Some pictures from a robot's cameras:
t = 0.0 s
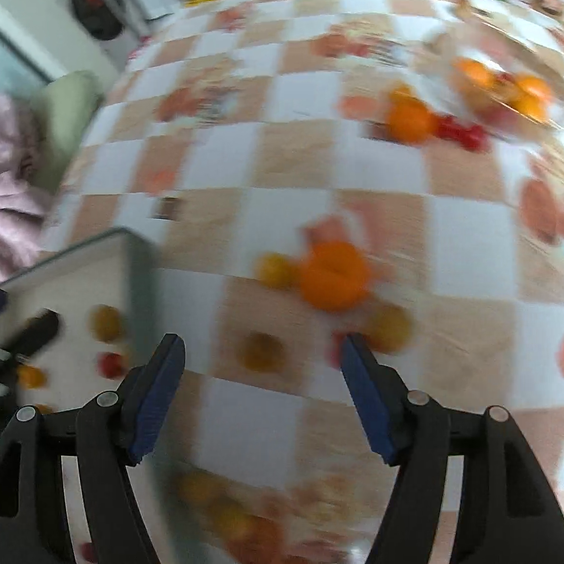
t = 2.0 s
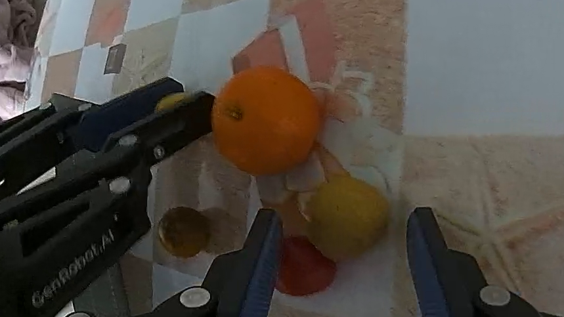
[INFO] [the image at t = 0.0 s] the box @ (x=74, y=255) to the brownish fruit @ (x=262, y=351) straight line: 0.165m
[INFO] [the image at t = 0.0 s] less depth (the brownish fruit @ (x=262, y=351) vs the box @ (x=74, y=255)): the brownish fruit
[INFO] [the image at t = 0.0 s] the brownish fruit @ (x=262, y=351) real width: 0.028m
